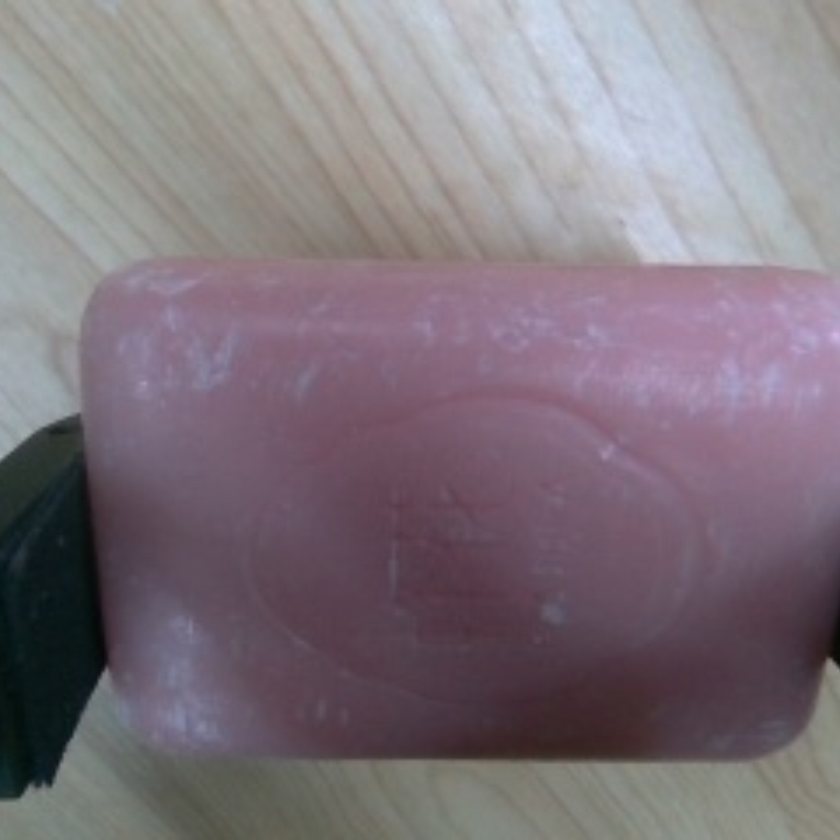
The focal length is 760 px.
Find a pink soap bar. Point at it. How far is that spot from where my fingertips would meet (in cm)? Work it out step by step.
Where the fingertips would meet: at (471, 478), depth ≈ 11.2 cm
Pink soap bar: at (477, 481), depth ≈ 6.7 cm
Forward = object depth - fingertip depth = 6.7 - 11.2 = -4.5 cm
Right of the fingertips ≈ -0.3 cm
Down from the fingertips ≈ -0.3 cm
Straight-line distance = √(forward² + right² + down²) = √((-4.5)² + (-0.3)² + (-0.3)²) = 4.5 cm
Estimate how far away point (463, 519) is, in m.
0.067
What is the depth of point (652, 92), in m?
0.104
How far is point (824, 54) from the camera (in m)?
0.103
